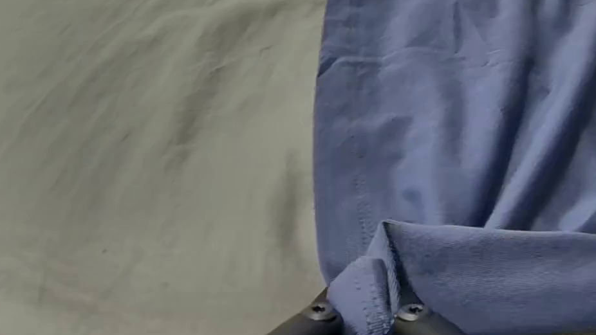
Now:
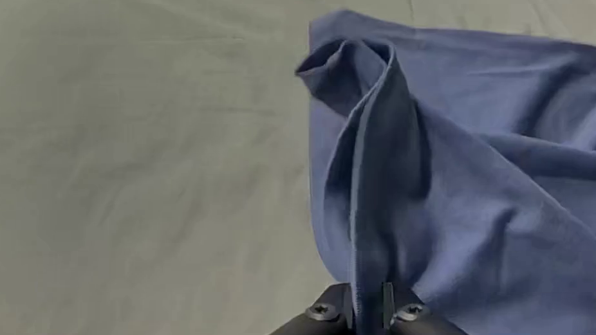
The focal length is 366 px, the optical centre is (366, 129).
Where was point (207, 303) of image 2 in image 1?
[228, 41]
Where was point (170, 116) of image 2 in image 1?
out of view
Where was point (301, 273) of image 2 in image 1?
[311, 27]
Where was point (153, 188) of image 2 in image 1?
out of view
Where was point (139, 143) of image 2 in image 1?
out of view
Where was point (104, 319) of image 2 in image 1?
[130, 58]
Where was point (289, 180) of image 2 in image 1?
out of view
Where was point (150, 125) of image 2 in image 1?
out of view
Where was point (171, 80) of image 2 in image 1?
out of view
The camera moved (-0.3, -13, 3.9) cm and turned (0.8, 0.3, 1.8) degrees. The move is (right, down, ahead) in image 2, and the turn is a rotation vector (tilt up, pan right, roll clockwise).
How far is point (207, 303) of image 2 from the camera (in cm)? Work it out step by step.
Same point in image 1: (228, 41)
Lens distortion: too large to triangulate
Estimated depth ~ 15.6 cm
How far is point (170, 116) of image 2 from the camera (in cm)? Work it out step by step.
Same point in image 1: out of view, so can't triangulate
Estimated depth ~ 23.5 cm
